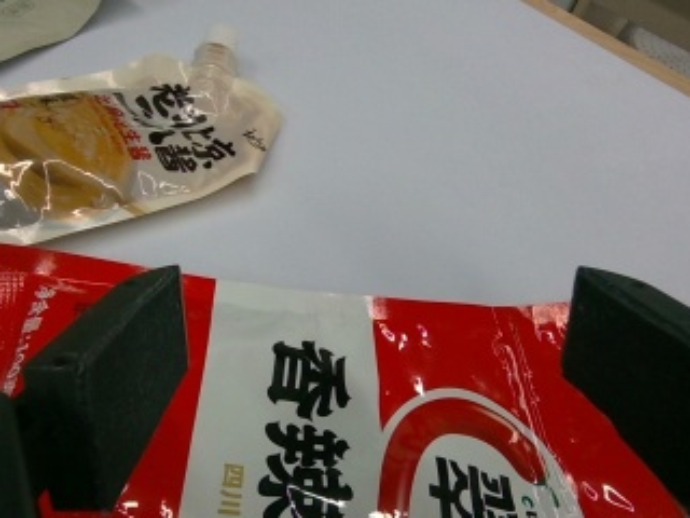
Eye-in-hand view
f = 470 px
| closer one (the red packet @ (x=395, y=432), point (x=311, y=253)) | the red packet @ (x=395, y=432) |
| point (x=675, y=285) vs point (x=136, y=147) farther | point (x=675, y=285) |
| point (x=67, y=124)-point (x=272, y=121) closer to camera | point (x=67, y=124) |
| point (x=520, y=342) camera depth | 0.178 m |
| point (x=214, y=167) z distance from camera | 0.198 m |
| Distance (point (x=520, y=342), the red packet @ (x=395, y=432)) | 0.063 m |
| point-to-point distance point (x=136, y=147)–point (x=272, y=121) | 0.065 m |
